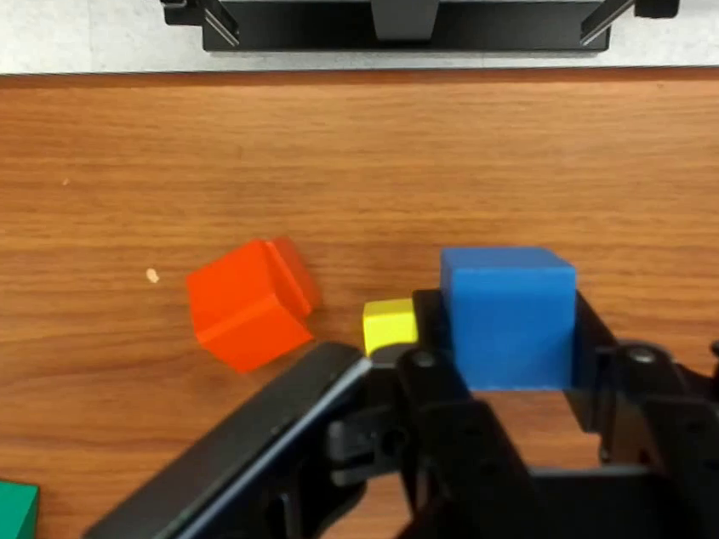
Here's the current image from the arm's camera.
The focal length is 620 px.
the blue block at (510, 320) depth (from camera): 15.1 centimeters
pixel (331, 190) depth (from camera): 23.8 centimeters
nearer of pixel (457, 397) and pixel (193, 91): pixel (457, 397)
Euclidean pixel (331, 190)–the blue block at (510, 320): 10.8 centimeters
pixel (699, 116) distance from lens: 22.3 centimeters
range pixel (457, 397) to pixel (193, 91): 17.4 centimeters
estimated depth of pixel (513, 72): 23.0 centimeters
